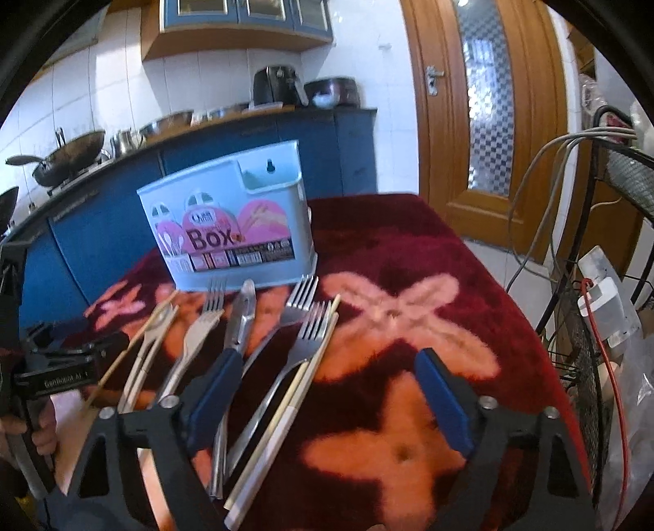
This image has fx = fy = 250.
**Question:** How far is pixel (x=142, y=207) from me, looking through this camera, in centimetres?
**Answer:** 54.5 centimetres.

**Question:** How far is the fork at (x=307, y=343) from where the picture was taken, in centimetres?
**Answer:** 18.2 centimetres.

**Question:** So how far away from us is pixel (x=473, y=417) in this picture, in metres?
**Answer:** 0.062 metres.

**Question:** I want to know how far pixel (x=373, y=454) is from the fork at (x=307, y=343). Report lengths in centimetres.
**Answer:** 9.4 centimetres.

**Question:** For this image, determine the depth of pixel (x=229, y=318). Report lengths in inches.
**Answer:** 8.3 inches.

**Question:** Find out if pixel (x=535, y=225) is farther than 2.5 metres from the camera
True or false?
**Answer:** False.

